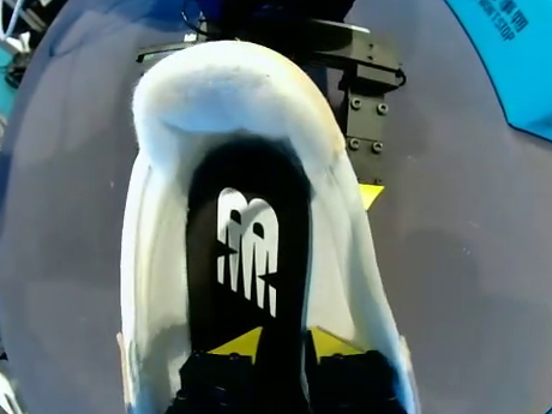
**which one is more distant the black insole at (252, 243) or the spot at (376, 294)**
the black insole at (252, 243)

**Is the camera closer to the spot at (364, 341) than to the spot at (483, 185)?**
yes

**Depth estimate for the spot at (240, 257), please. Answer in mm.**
114mm

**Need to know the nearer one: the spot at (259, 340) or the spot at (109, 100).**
the spot at (259, 340)

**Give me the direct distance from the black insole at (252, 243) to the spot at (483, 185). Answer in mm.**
188mm

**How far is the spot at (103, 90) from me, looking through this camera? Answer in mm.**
182mm

